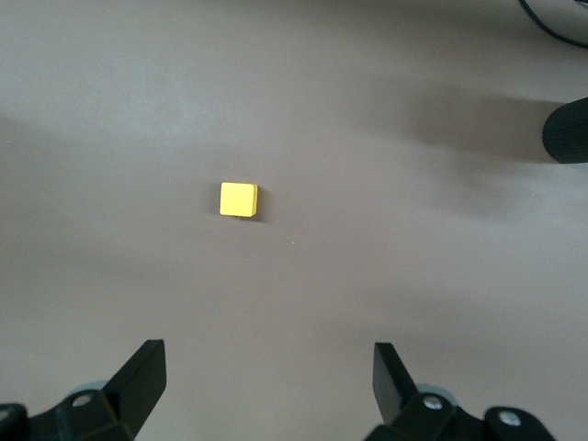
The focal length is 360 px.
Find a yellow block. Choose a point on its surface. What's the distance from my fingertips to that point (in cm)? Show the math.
Where the fingertips would meet: pixel (272, 351), depth ≈ 16.4 cm
Yellow block: pixel (237, 197), depth ≈ 54.5 cm
Forward = object depth - fingertip depth = 54.5 - 16.4 = 38.1 cm
Right of the fingertips ≈ -7.9 cm
Down from the fingertips ≈ -9.8 cm
Straight-line distance = √(forward² + right² + down²) = √(38.1² + (-7.9)² + (-9.8)²) = 40.1 cm
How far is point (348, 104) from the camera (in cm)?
57.3
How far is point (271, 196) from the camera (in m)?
0.591
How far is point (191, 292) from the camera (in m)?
0.609
